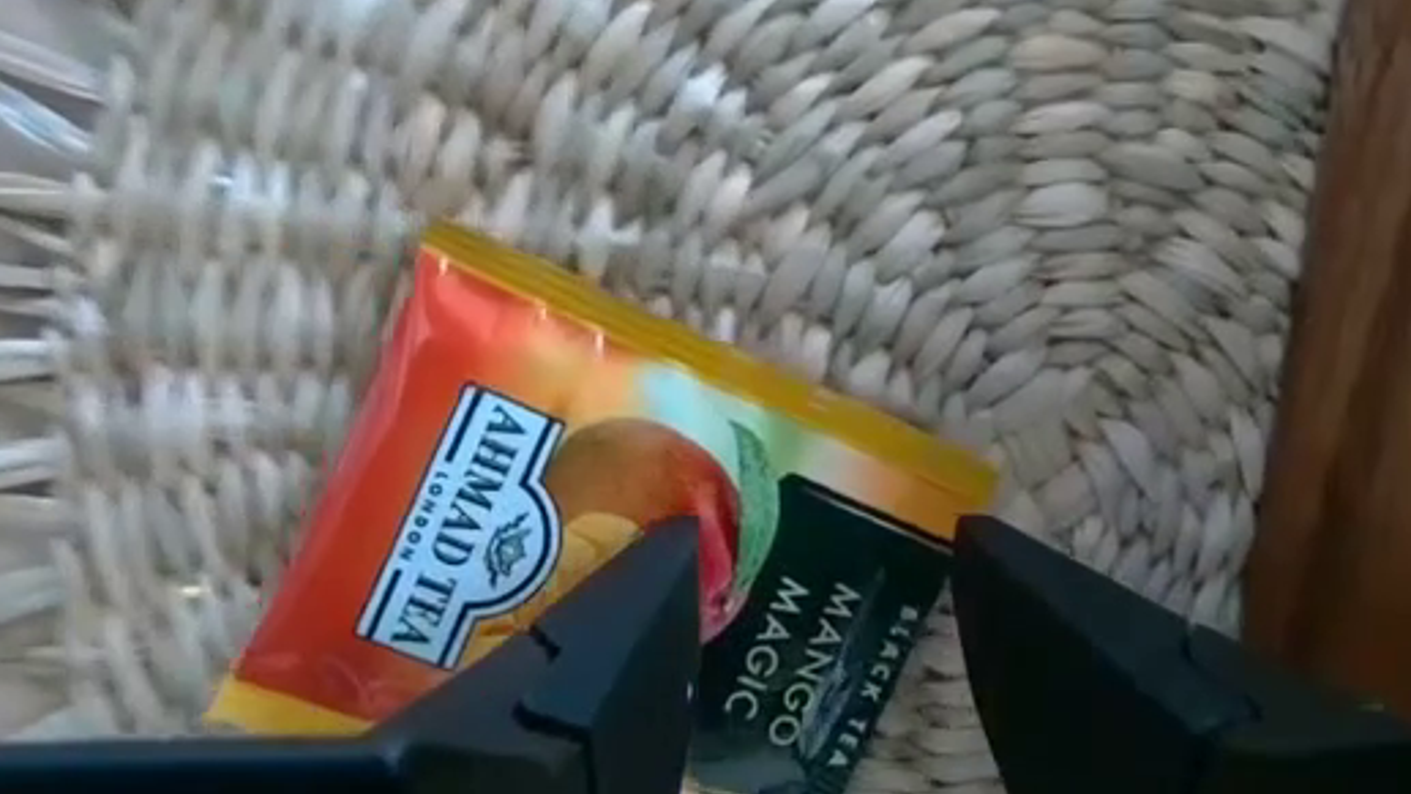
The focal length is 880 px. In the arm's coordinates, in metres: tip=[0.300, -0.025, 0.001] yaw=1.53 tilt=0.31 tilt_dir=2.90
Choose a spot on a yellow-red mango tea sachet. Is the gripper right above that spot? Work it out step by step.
Yellow-red mango tea sachet: at (563, 424)
Going straight down, the gripper lands at: (842, 547)
Offset right in the picture ≈ -0.033 m
Offset up in the picture ≈ 0.016 m
Picture right, in the arm's axes = (cos(yaw), sin(yaw)) = (cos(1.53), sin(1.53)) = (0.041, 0.999)
Picture up, in the arm's axes = (-sin(yaw), cos(yaw)) = (-0.999, 0.041)
Move = offset right * picture right + offset up * picture up = -0.033 * (0.041, 0.999) + 0.016 * (-0.999, 0.041) = (-0.017, -0.032) m
New position = tip + move = (0.300, -0.025) + (-0.017, -0.032) = (0.283, -0.057) m
Distance to move = sqrt((-0.017)^2 + (-0.032)^2) = 0.036 m
Lined up (within 0.02 m)? 0.036 >= 0.02, so no
